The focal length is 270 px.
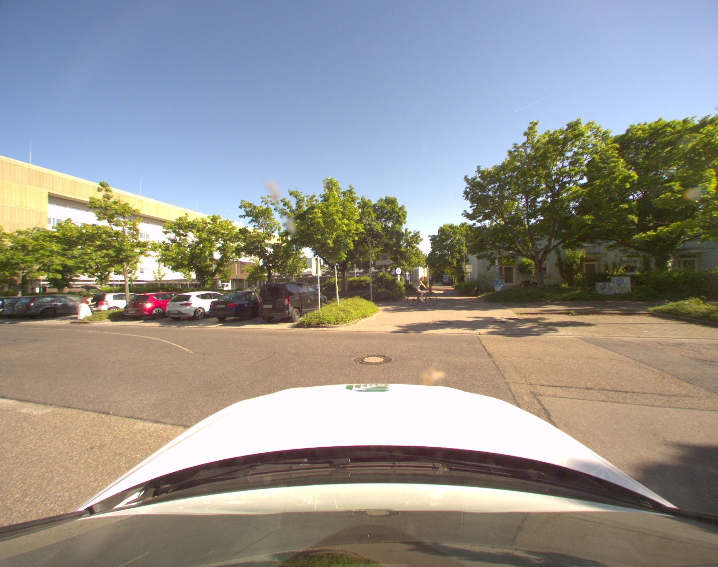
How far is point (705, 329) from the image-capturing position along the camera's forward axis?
7799 millimetres

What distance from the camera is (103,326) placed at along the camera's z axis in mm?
13085

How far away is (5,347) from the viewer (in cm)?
815

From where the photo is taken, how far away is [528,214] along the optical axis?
1797cm

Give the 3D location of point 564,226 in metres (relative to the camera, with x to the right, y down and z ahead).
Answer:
(13.82, -3.77, 18.52)

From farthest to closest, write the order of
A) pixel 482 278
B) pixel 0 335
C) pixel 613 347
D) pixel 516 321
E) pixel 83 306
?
pixel 482 278
pixel 83 306
pixel 0 335
pixel 516 321
pixel 613 347

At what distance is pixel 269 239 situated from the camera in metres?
24.0

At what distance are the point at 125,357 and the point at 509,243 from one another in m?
23.8

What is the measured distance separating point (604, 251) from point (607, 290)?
11.7 metres

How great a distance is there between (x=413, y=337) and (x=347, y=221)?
5518 millimetres

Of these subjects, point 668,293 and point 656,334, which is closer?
point 656,334

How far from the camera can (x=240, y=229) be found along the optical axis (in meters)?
24.1

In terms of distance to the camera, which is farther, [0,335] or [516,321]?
[0,335]

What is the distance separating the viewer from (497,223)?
74.1 feet

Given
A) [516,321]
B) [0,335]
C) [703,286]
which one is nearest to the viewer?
[516,321]

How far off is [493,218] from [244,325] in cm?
1674

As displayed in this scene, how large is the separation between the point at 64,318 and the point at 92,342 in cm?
1359

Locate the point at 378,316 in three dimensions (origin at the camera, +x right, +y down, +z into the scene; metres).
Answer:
(0.69, 1.60, 12.44)

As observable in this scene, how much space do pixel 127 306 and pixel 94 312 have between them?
2.18 metres

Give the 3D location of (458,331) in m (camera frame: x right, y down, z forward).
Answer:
(3.06, 1.60, 8.73)

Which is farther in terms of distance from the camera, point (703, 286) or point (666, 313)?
point (703, 286)

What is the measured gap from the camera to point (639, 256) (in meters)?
20.3

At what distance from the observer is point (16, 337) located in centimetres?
1014
